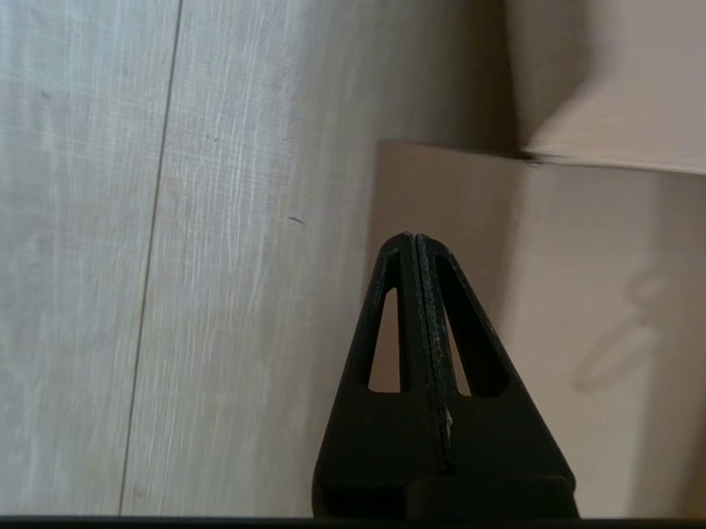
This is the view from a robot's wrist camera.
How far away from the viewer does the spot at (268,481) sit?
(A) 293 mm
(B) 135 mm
A
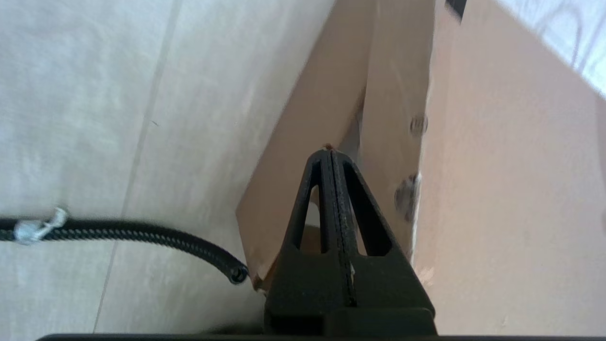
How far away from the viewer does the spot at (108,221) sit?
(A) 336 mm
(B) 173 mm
A
